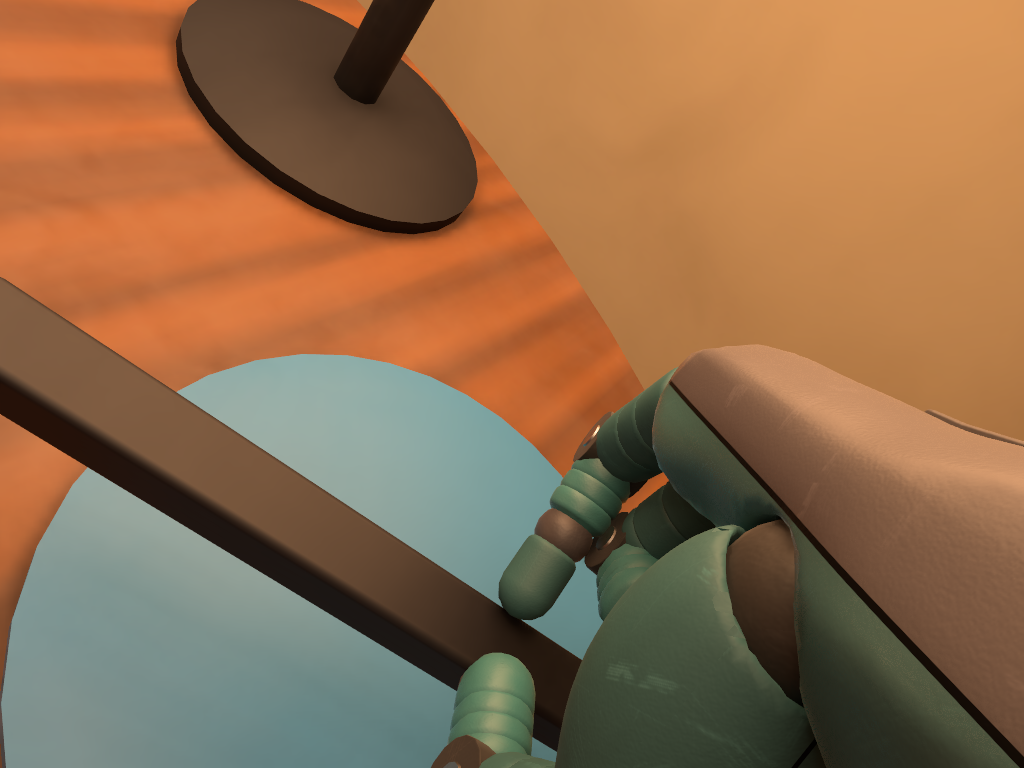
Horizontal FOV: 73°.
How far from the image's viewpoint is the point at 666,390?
0.415 feet

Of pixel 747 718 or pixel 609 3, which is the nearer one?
pixel 747 718

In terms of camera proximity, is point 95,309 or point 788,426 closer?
point 788,426

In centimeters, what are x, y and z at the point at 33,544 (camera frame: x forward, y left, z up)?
(17.8, 12.3, -4.1)

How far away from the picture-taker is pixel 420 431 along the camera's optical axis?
0.264 m

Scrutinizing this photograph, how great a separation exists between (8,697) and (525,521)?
0.166 m

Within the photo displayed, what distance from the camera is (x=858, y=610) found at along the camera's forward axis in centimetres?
6.2

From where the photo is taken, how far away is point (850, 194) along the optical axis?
1.124 m

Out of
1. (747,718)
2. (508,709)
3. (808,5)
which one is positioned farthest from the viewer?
(808,5)

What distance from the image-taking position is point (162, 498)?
0.137 metres

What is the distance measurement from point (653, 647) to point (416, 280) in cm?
26.5

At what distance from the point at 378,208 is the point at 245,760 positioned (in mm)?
231

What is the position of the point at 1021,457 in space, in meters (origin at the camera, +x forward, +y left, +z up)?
(0.067, -0.049, -0.007)

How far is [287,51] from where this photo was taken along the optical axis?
33.2 cm

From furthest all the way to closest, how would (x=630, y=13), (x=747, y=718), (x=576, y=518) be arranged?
1. (x=630, y=13)
2. (x=576, y=518)
3. (x=747, y=718)

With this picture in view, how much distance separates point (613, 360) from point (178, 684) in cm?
27.3

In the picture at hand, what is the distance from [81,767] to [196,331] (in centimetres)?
13.6

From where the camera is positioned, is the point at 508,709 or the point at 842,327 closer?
the point at 508,709

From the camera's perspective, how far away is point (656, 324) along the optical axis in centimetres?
138.3

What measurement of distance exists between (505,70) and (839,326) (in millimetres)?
787

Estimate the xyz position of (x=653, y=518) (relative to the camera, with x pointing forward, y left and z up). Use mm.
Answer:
(151, -31, -29)

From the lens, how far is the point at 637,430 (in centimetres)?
14.7

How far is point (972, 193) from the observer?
104.1 cm
